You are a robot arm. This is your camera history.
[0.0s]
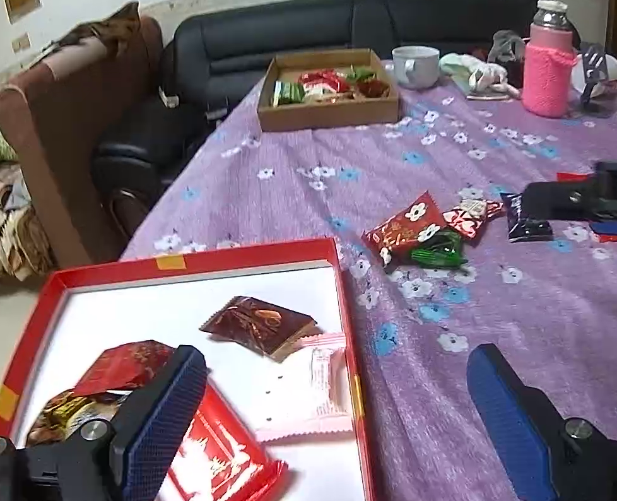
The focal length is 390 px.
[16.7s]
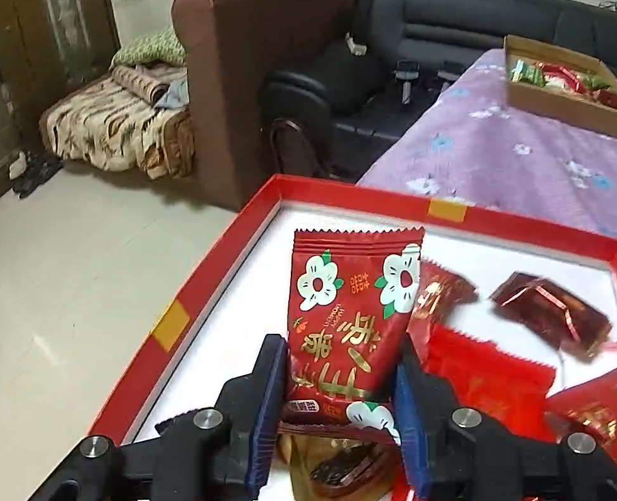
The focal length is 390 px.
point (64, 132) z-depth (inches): 72.9
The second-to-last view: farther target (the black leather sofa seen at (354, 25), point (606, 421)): black leather sofa seen at (354, 25)
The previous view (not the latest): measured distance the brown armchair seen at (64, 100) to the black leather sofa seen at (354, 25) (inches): 45.3
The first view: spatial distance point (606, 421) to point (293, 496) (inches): 7.9
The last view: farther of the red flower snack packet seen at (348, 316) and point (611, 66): point (611, 66)
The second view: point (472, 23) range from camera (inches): 49.5
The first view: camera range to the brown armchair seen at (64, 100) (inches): 42.6
